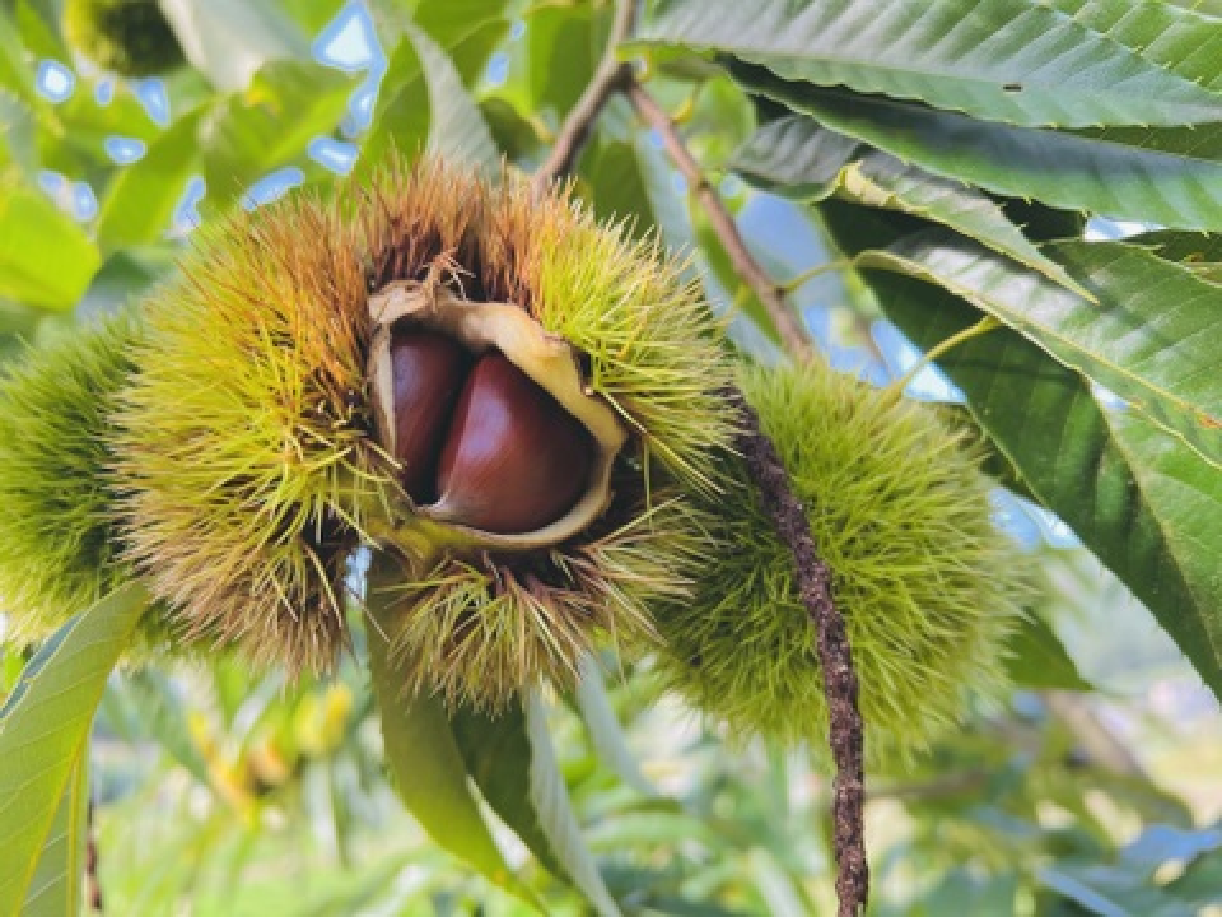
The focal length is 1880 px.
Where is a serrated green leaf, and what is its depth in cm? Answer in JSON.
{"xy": [889, 187], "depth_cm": 32.1}
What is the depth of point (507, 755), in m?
0.350
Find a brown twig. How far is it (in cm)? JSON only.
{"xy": [724, 227], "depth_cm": 35.8}
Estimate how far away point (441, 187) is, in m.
0.300
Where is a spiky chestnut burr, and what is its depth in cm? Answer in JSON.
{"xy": [350, 462], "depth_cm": 28.7}
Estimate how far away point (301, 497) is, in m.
0.283
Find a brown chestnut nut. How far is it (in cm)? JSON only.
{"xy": [510, 454], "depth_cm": 28.9}
